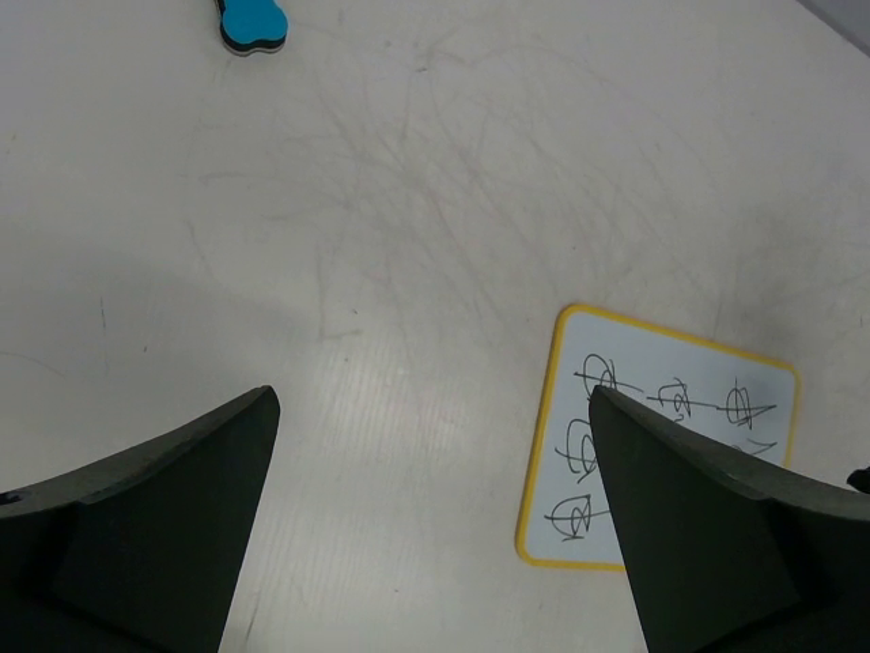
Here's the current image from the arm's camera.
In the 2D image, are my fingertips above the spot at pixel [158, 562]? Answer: Yes.
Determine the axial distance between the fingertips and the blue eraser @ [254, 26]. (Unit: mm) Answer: 267 millimeters.
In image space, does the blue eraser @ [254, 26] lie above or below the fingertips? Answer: Above.
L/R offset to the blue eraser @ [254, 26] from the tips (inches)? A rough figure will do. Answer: Left by 4 inches.
